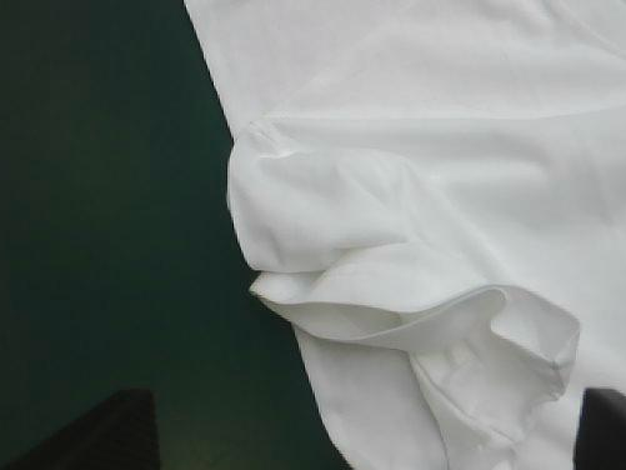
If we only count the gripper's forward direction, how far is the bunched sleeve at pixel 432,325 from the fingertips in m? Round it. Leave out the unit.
0.14
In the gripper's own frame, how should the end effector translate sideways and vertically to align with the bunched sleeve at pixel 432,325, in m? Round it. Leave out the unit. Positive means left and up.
(-0.03, -0.05)
